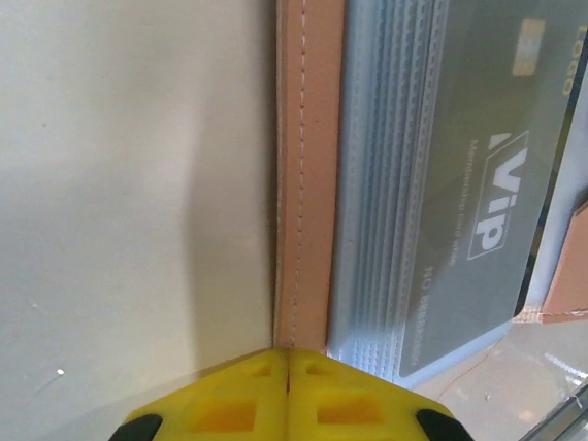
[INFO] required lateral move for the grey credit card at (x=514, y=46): Right
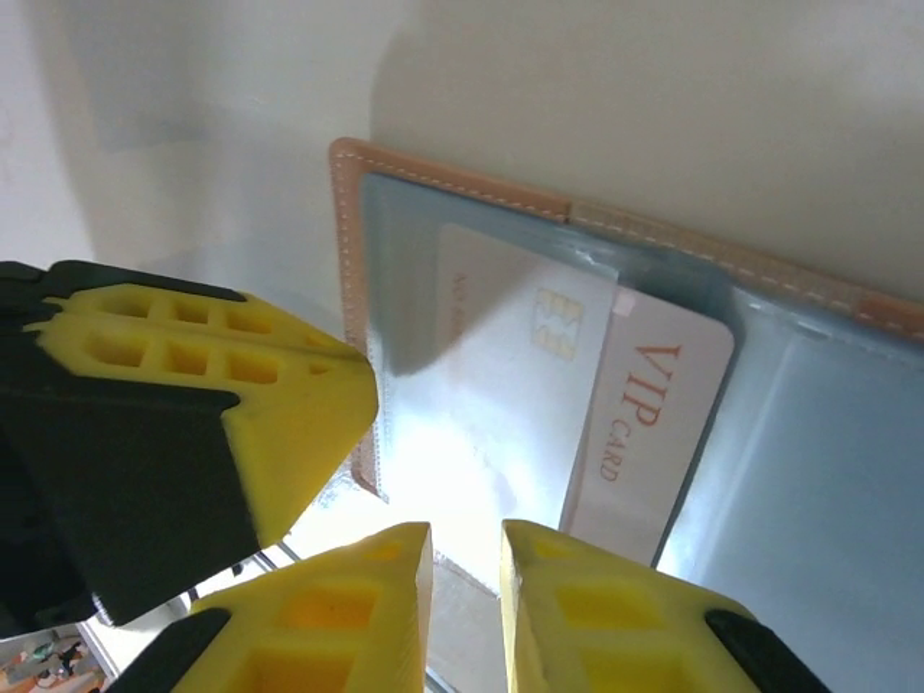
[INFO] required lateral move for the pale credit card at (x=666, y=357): Right
